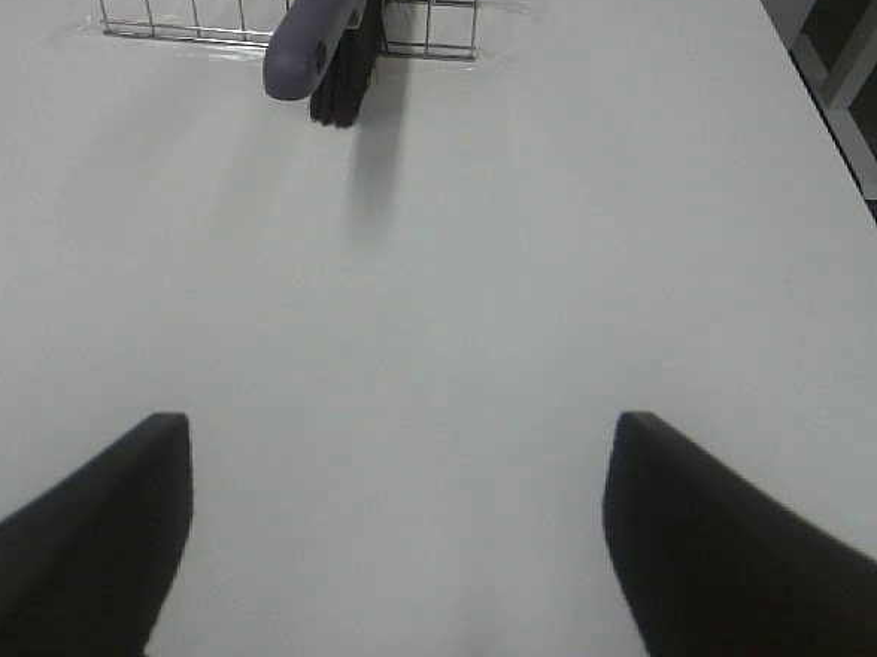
TCP lateral offset to the brush at <325, 46>:
left: 3 cm
remaining stroke from the jaw tips to the brush at <325, 46>:
30 cm
Camera frame vertical offset sign from the gripper's centerline for the brush at <325, 46>:
up
